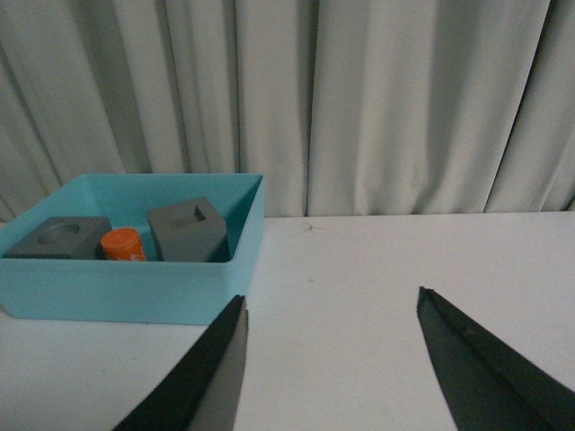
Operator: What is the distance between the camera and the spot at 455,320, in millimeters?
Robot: The depth is 83 mm.
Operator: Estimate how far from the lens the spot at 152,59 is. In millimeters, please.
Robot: It's roughly 500 mm from the lens.
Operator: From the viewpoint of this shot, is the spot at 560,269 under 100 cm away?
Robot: Yes.
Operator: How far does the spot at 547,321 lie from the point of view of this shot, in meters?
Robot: The depth is 0.441 m.
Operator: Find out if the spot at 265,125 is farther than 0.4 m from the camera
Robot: Yes.
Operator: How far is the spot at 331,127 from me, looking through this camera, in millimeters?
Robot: Around 553 mm.
